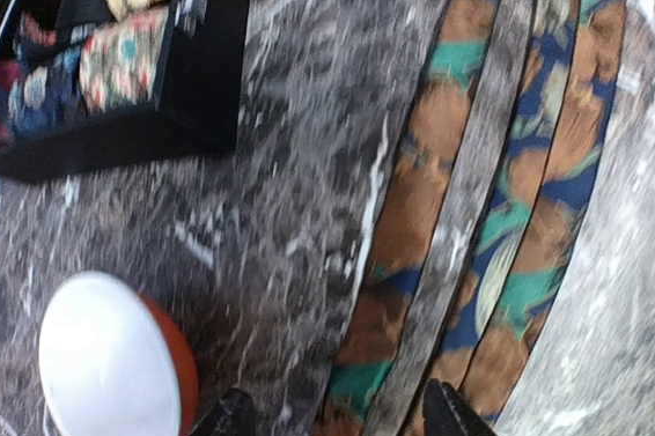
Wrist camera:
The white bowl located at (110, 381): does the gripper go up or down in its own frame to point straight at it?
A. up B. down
B.
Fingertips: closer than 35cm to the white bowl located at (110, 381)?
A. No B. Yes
B.
